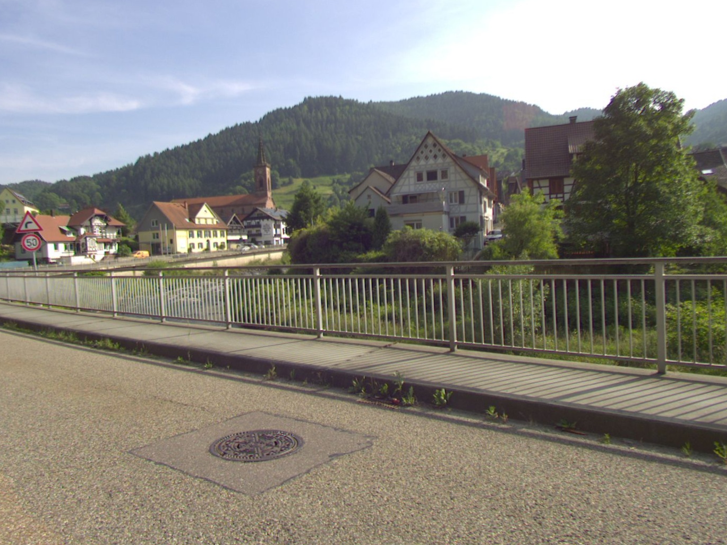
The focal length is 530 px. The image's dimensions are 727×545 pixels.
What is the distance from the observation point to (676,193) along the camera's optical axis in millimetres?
32451

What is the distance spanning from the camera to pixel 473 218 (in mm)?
57424

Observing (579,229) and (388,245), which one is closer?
(579,229)

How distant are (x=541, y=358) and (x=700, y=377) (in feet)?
19.3

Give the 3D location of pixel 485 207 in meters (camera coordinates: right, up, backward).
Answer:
(14.40, 7.53, -64.47)

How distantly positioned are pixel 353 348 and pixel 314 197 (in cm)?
4159

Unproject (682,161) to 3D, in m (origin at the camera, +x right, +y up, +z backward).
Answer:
(18.93, 6.44, -33.10)

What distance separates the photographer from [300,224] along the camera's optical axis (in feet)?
226

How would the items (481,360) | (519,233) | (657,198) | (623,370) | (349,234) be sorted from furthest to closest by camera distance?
1. (349,234)
2. (519,233)
3. (657,198)
4. (481,360)
5. (623,370)

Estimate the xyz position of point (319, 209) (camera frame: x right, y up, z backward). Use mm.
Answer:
(-5928, 8261, -70976)

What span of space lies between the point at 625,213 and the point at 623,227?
3.30m

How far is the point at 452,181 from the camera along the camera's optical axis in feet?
190

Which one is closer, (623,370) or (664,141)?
(623,370)

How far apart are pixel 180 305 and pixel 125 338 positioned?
1595mm

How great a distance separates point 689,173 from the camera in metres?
34.5

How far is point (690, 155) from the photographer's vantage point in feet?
116

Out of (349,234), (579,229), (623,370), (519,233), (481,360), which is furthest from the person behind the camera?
(349,234)

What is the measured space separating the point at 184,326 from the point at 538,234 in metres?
33.8

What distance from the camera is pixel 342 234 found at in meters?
56.2

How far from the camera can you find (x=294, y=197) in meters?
71.8

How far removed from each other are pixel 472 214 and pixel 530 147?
963 centimetres

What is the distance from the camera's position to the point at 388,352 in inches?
1205

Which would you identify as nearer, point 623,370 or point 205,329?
point 205,329
